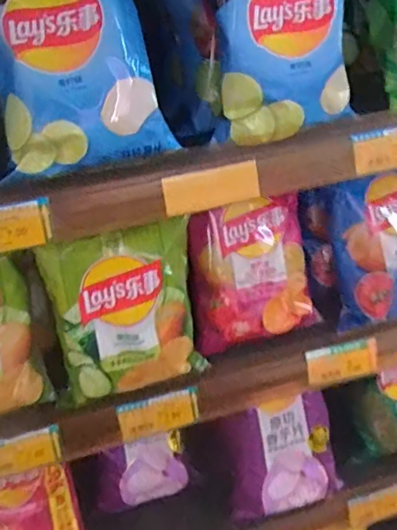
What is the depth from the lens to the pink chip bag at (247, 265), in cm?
63.4
